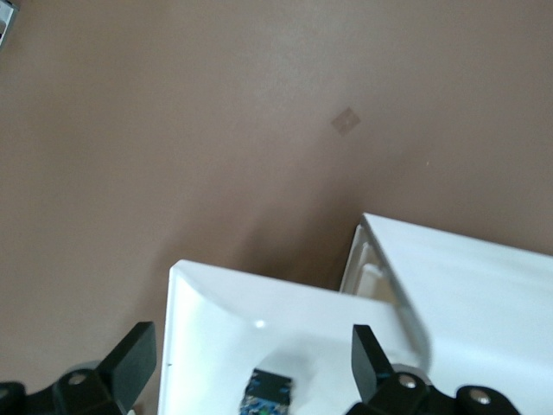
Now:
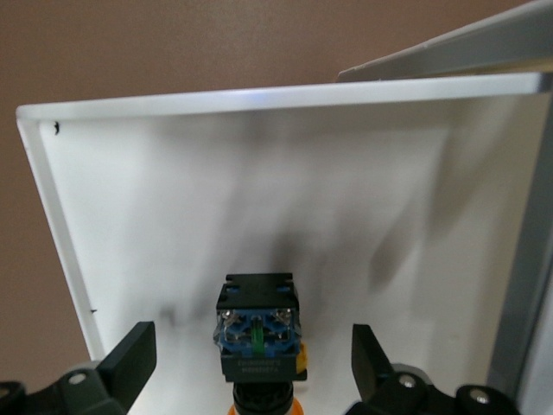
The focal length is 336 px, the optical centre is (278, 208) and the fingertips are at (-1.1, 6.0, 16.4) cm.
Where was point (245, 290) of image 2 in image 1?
[262, 384]
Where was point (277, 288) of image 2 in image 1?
[280, 388]
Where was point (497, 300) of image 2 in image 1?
out of view
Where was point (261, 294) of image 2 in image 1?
[271, 390]
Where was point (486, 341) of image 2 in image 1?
out of view
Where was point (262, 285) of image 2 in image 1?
[272, 384]
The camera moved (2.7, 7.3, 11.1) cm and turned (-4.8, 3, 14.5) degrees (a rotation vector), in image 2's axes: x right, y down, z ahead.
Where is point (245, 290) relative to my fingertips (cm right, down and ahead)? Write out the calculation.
Match in image 1: (262, 384)
Lens distortion: small
With the camera's turn undone = (262, 384) rotated by (4.8, -3, -14.5) degrees = (285, 351)
Shift in y = 351 − 290 = 61 px
Pixels from centre = 351 − 208 = 143 px
Depth = (focal length × move down − pixels from centre × move ahead) / shift = (336 × 7.3 − 143 × 11.1) / 61 = (2452.8 − 1587.3) / 61 = 865.5 / 61 = 14.2 cm
Right of the camera = (x − centre x) × depth / focal length = (245 − 278) × 14.2 / 336 = -1.4 cm
Down from the camera = (y − centre y) × depth / focal length = (290 − 208) × 14.2 / 336 = 3.5 cm
From the fingertips = (right, down, depth) − fingertips = (-1.4, 3.5, 14.2) − (-1.1, 6.0, 16.4) = (-0.3, -2.5, -2.2) cm
Is that point where the fingertips would close? no
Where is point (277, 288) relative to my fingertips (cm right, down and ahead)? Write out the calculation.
Match in image 1: (280, 388)
Lens distortion: small
With the camera's turn undone = (280, 388) rotated by (4.8, -3, -14.5) degrees = (303, 349)
Shift in y = 349 − 288 = 61 px
Pixels from centre = 349 − 208 = 141 px
Depth = (focal length × move down − pixels from centre × move ahead) / shift = (336 × 7.3 − 141 × 11.1) / 61 = (2452.8 − 1565.1) / 61 = 887.7 / 61 = 14.6 cm
Right of the camera = (x − centre x) × depth / focal length = (277 − 278) × 14.6 / 336 = 0.0 cm
Down from the camera = (y − centre y) × depth / focal length = (288 − 208) × 14.6 / 336 = 3.5 cm
From the fingertips = (right, down, depth) − fingertips = (0.0, 3.5, 14.6) − (-1.1, 6.0, 16.4) = (1.1, -2.5, -1.8) cm
Is that point where the fingertips would close? no
